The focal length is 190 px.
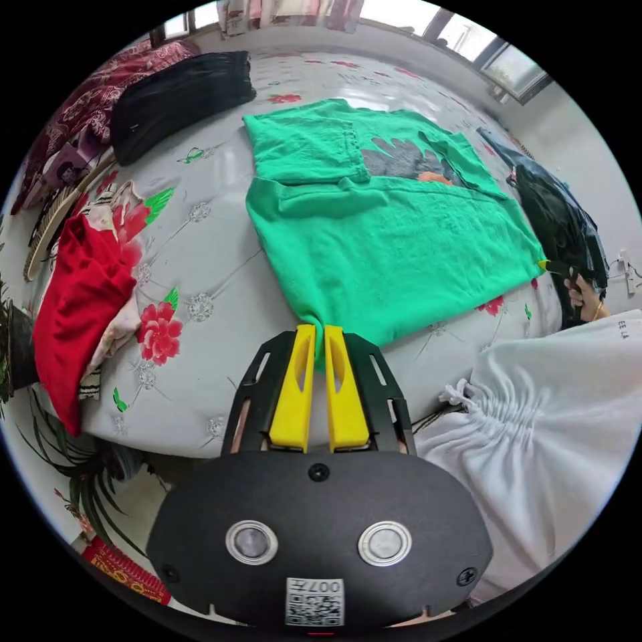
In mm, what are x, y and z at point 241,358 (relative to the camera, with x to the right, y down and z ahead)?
(-77, 30, 166)

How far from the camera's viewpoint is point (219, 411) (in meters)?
0.157

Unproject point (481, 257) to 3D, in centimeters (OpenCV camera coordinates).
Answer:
(23.6, -10.1, 20.8)

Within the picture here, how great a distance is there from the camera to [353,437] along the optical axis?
6.1 cm

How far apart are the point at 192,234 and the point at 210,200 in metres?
0.049

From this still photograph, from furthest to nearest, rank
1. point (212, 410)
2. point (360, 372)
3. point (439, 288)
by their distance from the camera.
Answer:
point (439, 288)
point (212, 410)
point (360, 372)

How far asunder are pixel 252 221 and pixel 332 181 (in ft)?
0.340

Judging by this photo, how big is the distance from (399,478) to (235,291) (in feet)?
0.615

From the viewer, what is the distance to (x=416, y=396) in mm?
187

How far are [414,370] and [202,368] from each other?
0.219 meters

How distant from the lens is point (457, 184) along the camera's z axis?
0.222 m

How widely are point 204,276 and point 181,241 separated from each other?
0.195ft

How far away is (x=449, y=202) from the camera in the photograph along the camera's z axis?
0.207 m

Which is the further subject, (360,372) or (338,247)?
(338,247)

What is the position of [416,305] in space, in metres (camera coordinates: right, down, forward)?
(0.099, -0.021, 0.183)

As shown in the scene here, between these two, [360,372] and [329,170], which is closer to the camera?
[360,372]

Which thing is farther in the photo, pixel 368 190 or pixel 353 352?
pixel 368 190

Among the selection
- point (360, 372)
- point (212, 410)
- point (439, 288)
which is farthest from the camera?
point (439, 288)

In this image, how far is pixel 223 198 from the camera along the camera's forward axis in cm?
17.5

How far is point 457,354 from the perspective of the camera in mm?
196

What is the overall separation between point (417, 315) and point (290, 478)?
0.182m

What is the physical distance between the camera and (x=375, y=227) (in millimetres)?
188

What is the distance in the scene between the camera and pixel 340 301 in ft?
0.598
